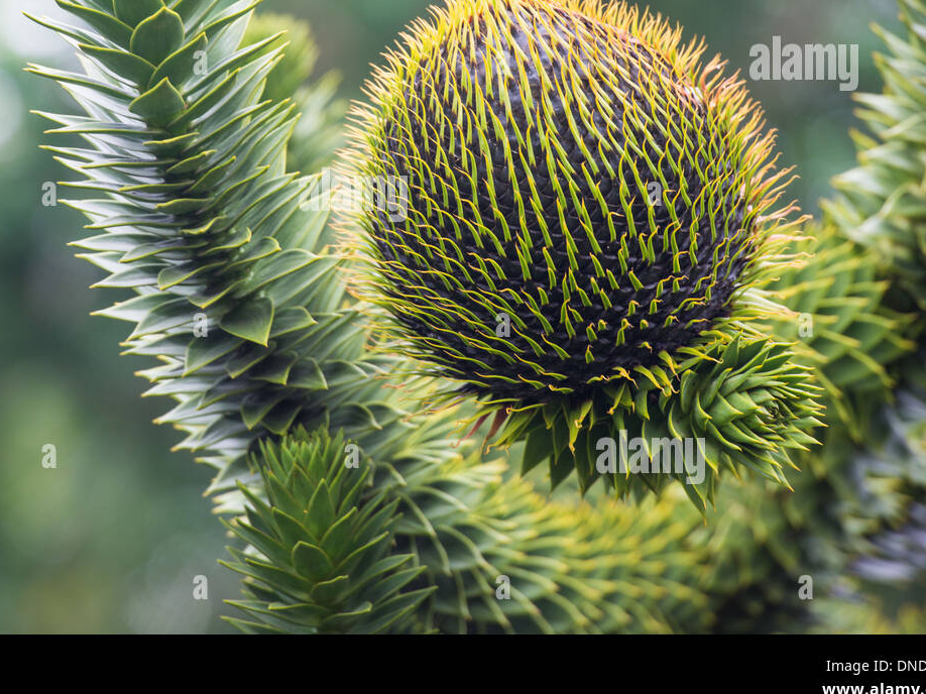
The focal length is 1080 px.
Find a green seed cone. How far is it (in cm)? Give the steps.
Position in the image: (580, 231)
Edge pixels: (435, 11), (773, 475)
Size in pixels = √((773 − 435)² + (475 − 11)²) = 574 px
Real size ≈ 19.0 cm
Depth = focal length × real size / size in pixels = 1080 × 19.0 / 574 = 35.7 cm
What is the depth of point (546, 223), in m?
0.343
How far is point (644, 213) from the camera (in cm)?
35.5
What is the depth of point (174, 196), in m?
0.374
